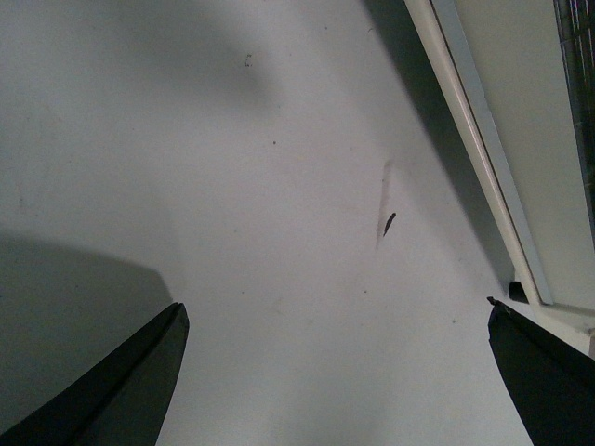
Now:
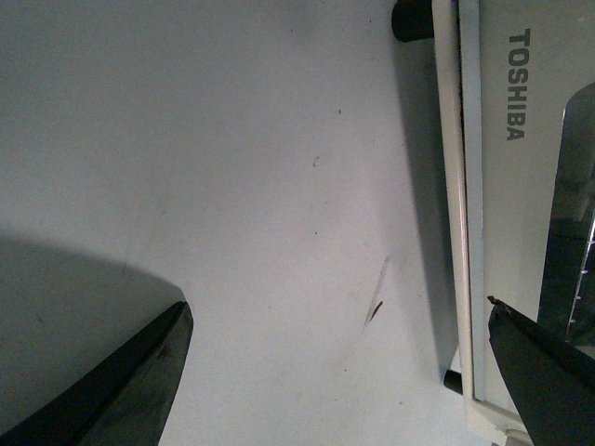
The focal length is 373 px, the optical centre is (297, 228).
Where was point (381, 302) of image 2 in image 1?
[394, 213]
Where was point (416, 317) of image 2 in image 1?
[450, 226]
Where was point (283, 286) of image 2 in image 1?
[248, 206]
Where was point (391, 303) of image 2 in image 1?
[409, 213]
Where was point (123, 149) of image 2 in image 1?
out of view
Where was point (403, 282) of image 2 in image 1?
[420, 189]
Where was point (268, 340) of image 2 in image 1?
[247, 267]
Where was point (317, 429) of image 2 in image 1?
[347, 356]
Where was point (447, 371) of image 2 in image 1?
[511, 282]
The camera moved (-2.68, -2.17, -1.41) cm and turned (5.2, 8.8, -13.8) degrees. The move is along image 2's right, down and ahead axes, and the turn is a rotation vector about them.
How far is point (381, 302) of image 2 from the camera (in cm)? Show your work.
Same point in image 1: (394, 213)
Lens distortion: small
With the camera's turn undone = (394, 213) rotated by (-5.2, -8.8, 13.8) degrees = (332, 263)
Disparity in x = 332 - 381 = -49 px
Pixels from centre = 332 - 297 = 35 px
Depth = (focal length * move right - pixels from centre * move ahead) / disparity = (373 * (-2.68) - 35 * (-1.41)) / (-49) = (-999.64 - (-49.35)) / (-49) = -950.29 / (-49) = 19.4 cm
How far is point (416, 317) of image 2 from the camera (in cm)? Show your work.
Same point in image 1: (450, 226)
Lens distortion: small
With the camera's turn undone = (450, 226) rotated by (-5.2, -8.8, 13.8) degrees = (380, 287)
Disparity in x = 380 - 416 = -36 px
Pixels from centre = 380 - 297 = 83 px
Depth = (focal length * move right - pixels from centre * move ahead) / disparity = (373 * (-2.68) - 83 * (-1.41)) / (-36) = (-999.64 - (-117.03)) / (-36) = -882.61 / (-36) = 24.5 cm
